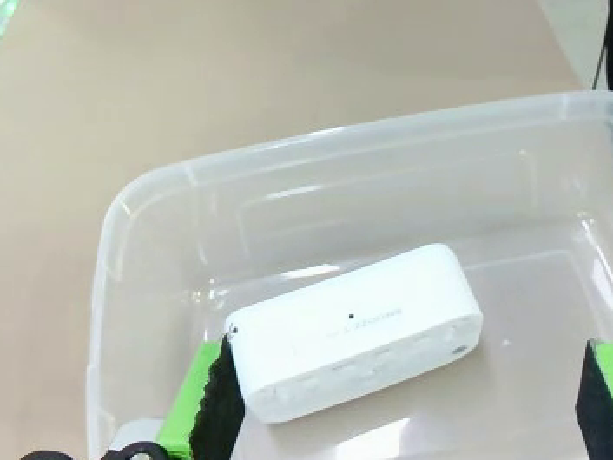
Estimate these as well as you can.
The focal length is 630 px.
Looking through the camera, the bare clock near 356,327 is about 32.0 cm away.
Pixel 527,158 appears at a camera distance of 37.2 cm.
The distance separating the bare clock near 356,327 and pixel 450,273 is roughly 5.9 cm.
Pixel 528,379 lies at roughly 35.7 cm from the camera.
